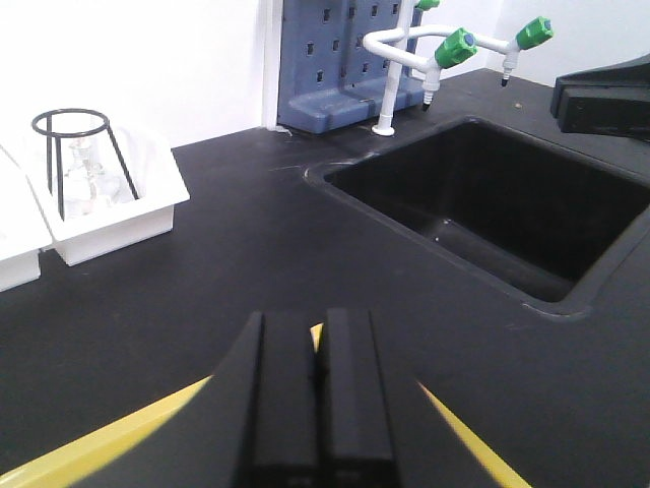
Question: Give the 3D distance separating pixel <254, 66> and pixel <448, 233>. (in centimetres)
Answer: Around 59.8 cm, point to point.

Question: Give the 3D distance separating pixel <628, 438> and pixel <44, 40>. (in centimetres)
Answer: Around 76.8 cm, point to point.

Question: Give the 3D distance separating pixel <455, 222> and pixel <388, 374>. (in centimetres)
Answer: Around 115.5 cm, point to point.

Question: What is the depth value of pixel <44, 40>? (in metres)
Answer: Estimated at 0.631 m.

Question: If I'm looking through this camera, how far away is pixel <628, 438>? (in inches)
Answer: The camera is 17.5 in from pixel <628, 438>.

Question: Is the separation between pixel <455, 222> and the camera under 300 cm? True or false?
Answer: true

